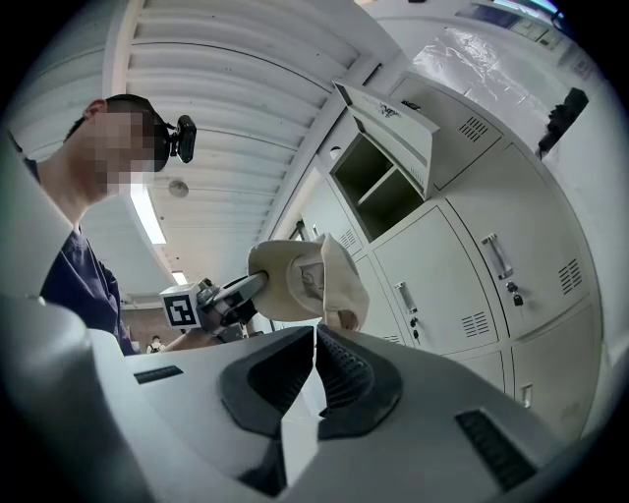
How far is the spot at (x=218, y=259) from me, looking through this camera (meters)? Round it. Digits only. 2.87
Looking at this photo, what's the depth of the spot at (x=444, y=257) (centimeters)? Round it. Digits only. 34
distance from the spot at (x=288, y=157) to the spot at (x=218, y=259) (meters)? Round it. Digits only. 2.53
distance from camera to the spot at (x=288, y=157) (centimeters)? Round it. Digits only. 157
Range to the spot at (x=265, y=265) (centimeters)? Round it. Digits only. 27
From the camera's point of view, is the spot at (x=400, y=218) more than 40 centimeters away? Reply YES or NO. YES
